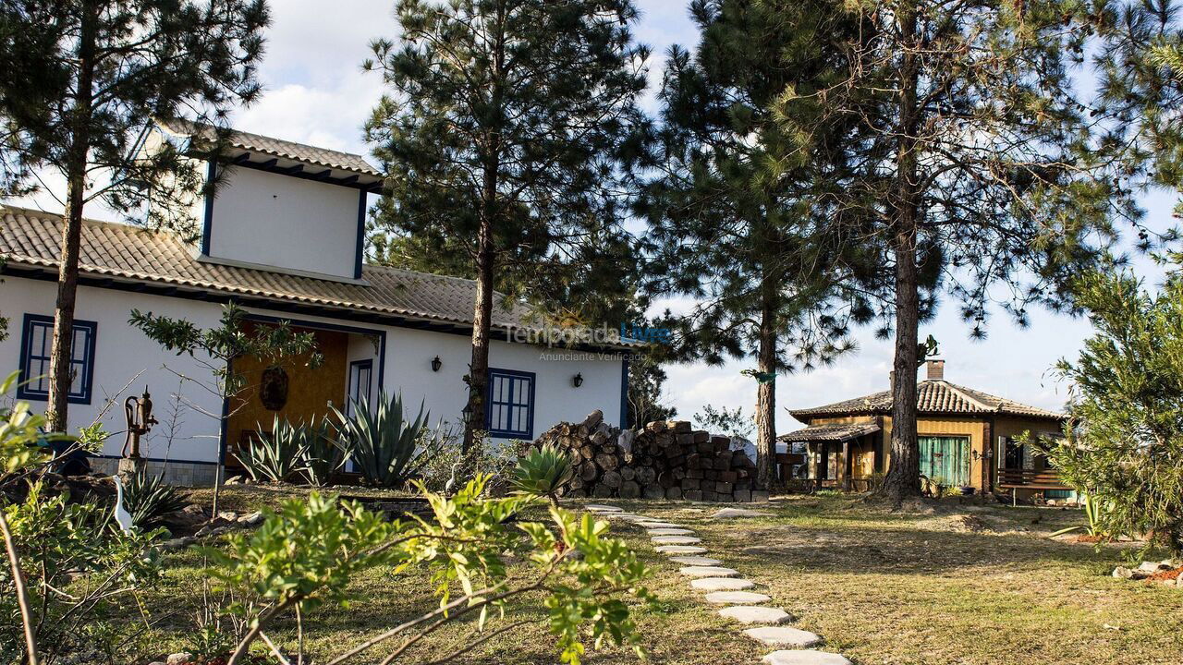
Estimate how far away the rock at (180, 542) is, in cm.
733.6
